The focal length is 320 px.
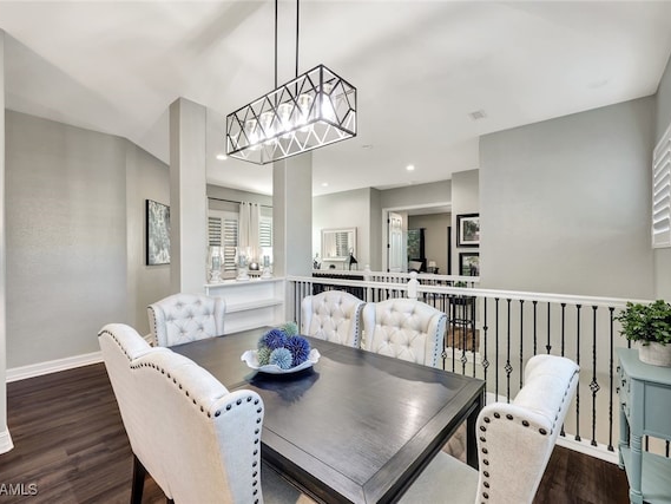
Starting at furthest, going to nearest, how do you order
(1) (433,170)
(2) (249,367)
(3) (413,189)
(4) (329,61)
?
(3) (413,189)
(1) (433,170)
(4) (329,61)
(2) (249,367)

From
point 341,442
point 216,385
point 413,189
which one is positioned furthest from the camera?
point 413,189

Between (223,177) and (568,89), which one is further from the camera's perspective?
(223,177)

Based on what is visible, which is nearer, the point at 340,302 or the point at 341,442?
the point at 341,442

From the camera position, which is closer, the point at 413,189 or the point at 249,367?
the point at 249,367

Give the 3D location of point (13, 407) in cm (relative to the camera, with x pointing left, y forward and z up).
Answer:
(285, 279, -138)

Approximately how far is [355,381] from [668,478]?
1581 mm

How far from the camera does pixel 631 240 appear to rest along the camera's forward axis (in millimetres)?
3200

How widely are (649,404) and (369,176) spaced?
5250mm

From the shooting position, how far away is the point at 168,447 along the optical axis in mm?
1004

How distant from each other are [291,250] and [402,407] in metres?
2.88

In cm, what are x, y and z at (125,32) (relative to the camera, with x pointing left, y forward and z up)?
(143, 214, 149)

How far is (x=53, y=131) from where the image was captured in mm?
3633

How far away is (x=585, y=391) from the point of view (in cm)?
342

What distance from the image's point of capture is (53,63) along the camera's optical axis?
8.21ft

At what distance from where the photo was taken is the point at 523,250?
12.5 ft

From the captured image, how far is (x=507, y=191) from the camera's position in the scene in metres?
3.92

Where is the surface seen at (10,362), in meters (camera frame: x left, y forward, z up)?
(3.46, 3.35, -1.18)

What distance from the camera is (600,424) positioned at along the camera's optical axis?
325 centimetres

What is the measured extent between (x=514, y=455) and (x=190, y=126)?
346cm

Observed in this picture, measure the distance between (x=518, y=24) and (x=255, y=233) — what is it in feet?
21.5

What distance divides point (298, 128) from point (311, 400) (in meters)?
1.35

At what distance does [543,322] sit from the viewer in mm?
3651
